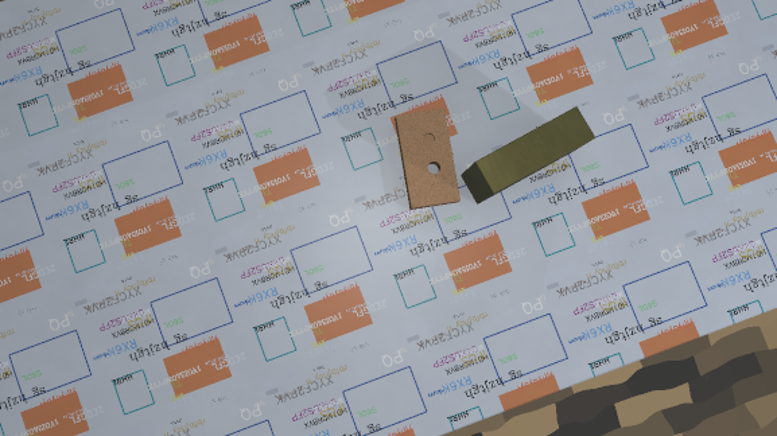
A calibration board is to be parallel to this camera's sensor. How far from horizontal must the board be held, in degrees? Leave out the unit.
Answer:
8
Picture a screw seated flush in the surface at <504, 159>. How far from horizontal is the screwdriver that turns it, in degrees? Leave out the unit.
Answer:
90
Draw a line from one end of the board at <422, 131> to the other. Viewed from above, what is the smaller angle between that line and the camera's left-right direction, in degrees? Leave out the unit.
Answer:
81
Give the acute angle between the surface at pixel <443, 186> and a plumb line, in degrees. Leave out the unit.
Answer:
90
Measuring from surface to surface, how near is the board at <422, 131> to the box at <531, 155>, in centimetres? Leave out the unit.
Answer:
0.9
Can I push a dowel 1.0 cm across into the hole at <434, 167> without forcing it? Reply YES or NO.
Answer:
YES
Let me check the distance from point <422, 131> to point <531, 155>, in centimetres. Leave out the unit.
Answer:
14.0
